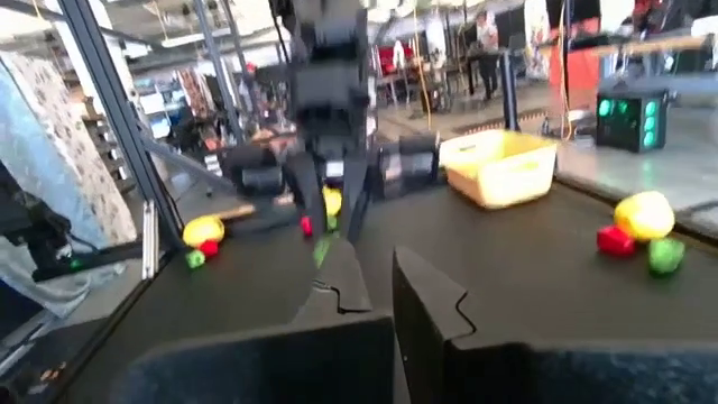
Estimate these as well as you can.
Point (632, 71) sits 3.40 m from the camera.
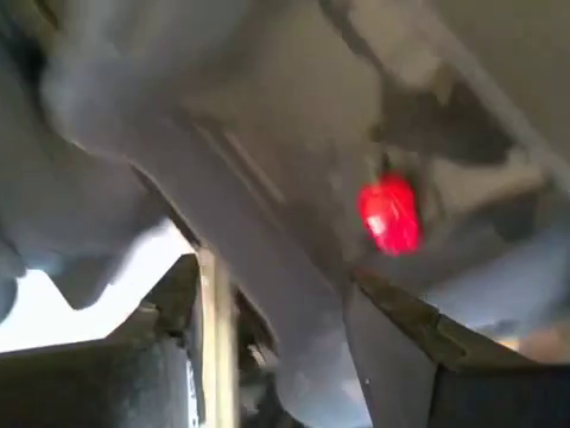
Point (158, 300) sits 0.07 m from the camera.
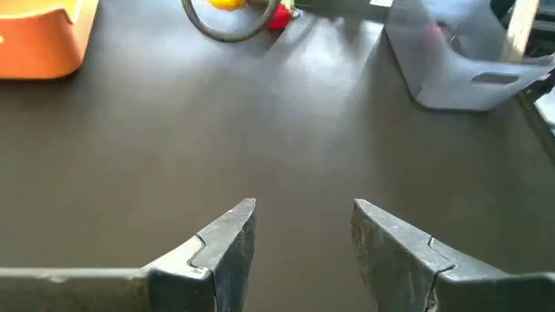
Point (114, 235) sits 0.24 m from the camera.
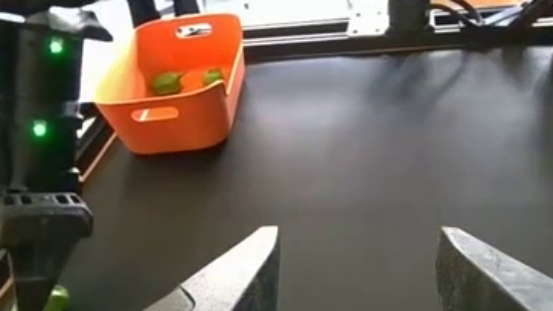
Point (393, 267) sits 0.38 m from the camera.
